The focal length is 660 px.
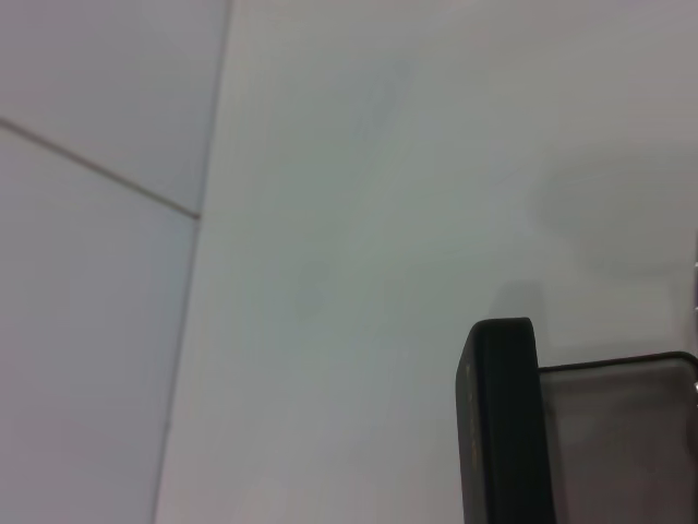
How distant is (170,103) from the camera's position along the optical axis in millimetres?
449

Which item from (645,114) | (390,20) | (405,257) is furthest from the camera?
(390,20)

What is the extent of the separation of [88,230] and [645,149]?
29.3 cm

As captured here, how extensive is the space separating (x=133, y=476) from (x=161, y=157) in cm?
19.8

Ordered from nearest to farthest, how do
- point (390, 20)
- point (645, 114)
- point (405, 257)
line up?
point (645, 114)
point (405, 257)
point (390, 20)

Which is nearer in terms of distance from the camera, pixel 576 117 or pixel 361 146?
pixel 576 117

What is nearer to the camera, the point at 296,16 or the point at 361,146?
the point at 361,146

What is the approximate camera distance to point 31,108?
37.2 cm

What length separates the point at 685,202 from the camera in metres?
0.248

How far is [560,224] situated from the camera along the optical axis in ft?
0.921

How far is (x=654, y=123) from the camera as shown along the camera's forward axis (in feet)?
0.890

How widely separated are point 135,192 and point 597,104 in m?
0.270

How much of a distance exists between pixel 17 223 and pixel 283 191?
0.150m

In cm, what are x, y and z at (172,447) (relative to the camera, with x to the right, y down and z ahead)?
(-10.2, 11.0, 40.2)

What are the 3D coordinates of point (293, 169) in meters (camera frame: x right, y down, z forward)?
(-0.030, -0.060, 0.418)

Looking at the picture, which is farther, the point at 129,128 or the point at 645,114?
the point at 129,128

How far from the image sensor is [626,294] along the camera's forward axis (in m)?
0.252

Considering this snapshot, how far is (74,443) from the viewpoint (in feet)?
1.168

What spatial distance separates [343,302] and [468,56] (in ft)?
0.478

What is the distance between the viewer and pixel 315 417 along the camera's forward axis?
1.115 feet

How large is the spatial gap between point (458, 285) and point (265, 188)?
17.3 centimetres

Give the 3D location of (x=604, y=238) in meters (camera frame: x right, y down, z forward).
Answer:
(0.104, -0.011, 0.264)

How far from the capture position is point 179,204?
439 millimetres
